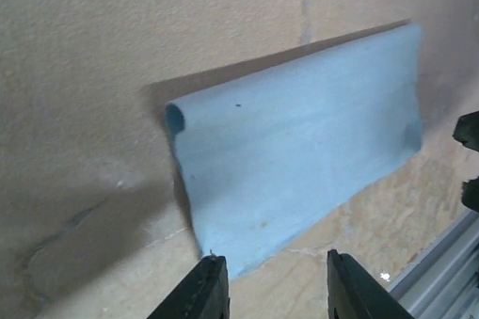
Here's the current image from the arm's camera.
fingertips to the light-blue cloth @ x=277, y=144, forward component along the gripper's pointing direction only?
approx. 1.9 inches
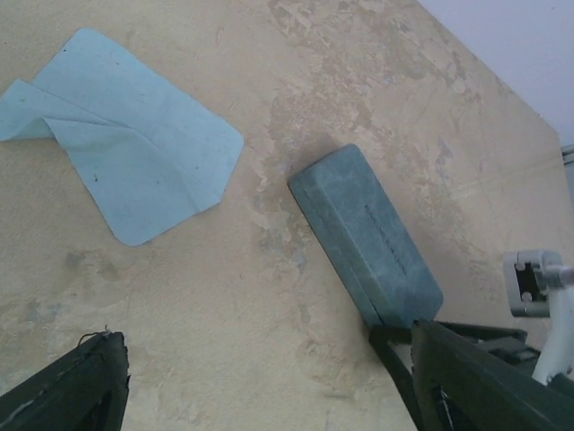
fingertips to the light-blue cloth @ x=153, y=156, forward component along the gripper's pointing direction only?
approx. 6.6 inches
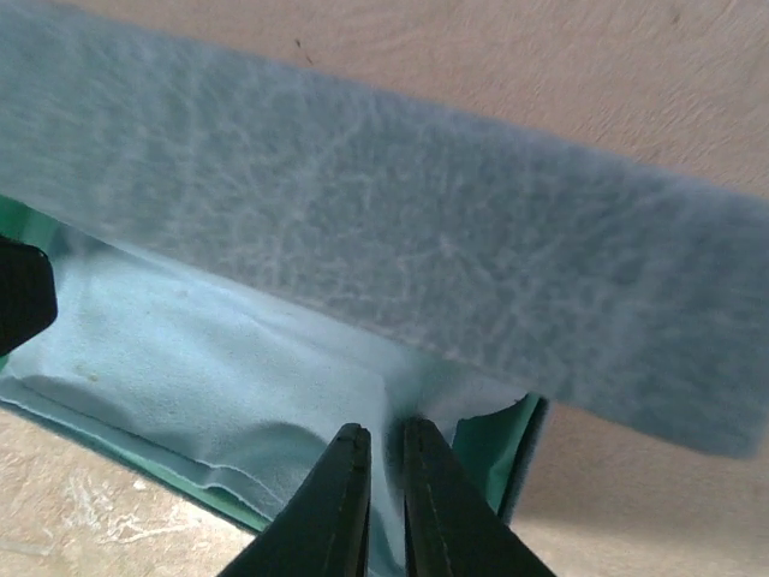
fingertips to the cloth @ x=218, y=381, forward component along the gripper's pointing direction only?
approx. 1.1 inches
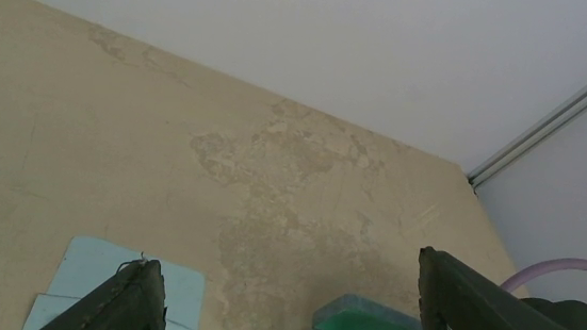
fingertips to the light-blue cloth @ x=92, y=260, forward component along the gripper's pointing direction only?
approx. 8.4 inches
